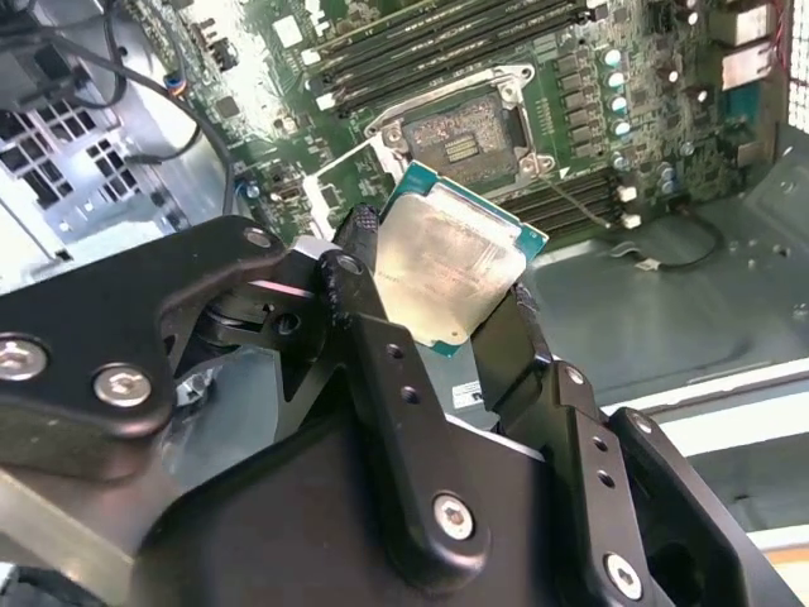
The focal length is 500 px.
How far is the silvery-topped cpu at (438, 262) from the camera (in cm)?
14.3
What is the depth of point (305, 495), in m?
0.062
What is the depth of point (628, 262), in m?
0.315
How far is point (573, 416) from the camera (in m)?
0.099
